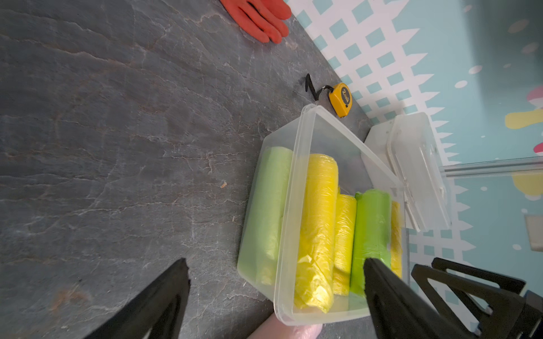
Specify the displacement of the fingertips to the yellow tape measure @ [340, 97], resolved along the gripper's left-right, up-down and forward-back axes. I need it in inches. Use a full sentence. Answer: The TCP reaches the yellow tape measure @ [340, 97] after a tool-frame translation of 5.4 in to the right, 1.1 in up and 13.7 in forward.
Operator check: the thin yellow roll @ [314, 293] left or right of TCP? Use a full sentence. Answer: In this image, the thin yellow roll @ [314, 293] sits on the gripper's right.
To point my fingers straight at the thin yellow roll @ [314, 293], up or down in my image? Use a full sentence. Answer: For the fingers to point right at the thin yellow roll @ [314, 293], the wrist-cam view says move down.
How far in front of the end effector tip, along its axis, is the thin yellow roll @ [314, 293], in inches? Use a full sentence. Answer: The axial distance from the jaws to the thin yellow roll @ [314, 293] is 1.5 in.
